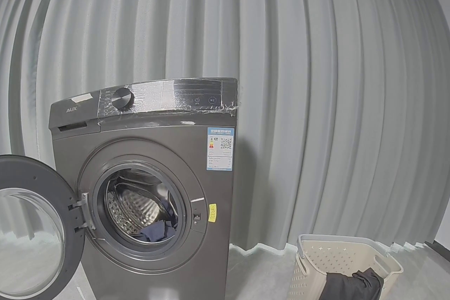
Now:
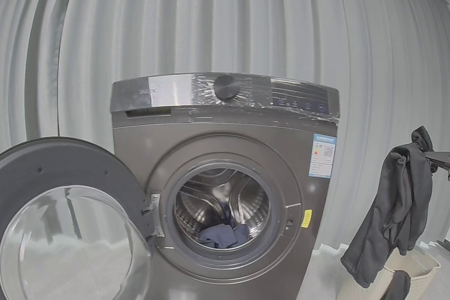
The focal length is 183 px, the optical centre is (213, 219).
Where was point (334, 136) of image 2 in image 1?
[232, 127]
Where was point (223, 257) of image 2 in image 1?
[149, 249]
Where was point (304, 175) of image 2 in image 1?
[202, 169]
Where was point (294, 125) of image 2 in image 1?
[185, 122]
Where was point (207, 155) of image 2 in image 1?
[117, 158]
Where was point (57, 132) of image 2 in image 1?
[36, 138]
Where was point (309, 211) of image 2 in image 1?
[213, 205]
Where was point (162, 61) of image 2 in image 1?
[120, 71]
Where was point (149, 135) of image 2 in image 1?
[75, 144]
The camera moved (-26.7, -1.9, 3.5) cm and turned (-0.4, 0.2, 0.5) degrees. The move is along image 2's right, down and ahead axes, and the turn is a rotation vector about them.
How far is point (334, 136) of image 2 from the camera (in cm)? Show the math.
Same point in image 1: (232, 127)
Lens distortion: too large to triangulate
Depth by eye ≈ 38.9 cm
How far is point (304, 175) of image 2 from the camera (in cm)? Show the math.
Same point in image 1: (202, 169)
Lens distortion: too large to triangulate
Depth by eye ≈ 43.7 cm
